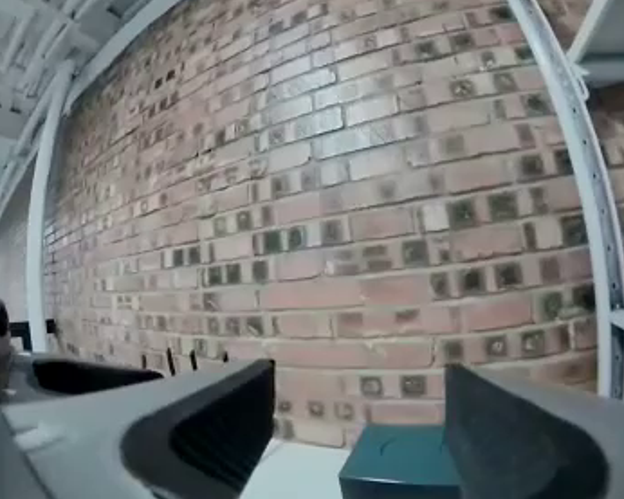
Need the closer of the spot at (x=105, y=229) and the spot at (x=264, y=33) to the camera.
the spot at (x=264, y=33)
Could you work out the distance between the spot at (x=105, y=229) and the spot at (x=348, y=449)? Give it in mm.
about 1112 mm
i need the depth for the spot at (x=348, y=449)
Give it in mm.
about 500 mm
